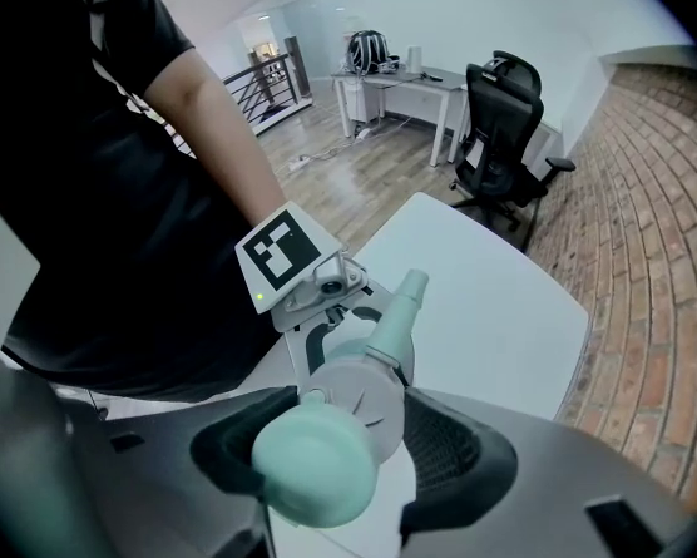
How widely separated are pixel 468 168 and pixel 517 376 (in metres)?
1.230

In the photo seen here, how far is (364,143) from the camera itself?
6.600ft

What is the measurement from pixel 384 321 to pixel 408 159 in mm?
2177

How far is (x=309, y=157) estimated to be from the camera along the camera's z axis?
6.675 ft

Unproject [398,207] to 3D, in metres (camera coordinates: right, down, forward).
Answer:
(0.405, -0.595, 1.506)

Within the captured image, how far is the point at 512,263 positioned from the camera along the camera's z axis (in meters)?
0.383

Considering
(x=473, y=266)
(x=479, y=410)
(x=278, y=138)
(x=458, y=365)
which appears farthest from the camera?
(x=278, y=138)

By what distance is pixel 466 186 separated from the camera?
3.522 ft

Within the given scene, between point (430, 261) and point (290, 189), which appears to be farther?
point (290, 189)

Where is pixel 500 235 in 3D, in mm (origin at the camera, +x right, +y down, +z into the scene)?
(1168, -365, 1225)

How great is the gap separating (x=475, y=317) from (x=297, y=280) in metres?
0.374

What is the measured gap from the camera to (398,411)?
0.097 meters

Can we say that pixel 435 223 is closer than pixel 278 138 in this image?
Yes

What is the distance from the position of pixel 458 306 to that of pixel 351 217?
130.2 cm

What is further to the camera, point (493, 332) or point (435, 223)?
point (435, 223)

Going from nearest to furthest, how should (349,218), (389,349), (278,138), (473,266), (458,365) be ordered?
(389,349) < (458,365) < (473,266) < (349,218) < (278,138)

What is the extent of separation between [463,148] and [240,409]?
158.0cm

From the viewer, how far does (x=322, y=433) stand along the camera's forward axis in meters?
0.058

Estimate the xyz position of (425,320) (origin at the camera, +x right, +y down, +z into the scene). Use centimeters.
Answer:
(15.7, 8.3, 36.3)

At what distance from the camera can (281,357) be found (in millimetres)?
359

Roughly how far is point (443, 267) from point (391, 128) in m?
2.616

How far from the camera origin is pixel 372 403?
0.323 ft

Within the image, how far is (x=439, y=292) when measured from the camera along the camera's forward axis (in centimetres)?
38.2
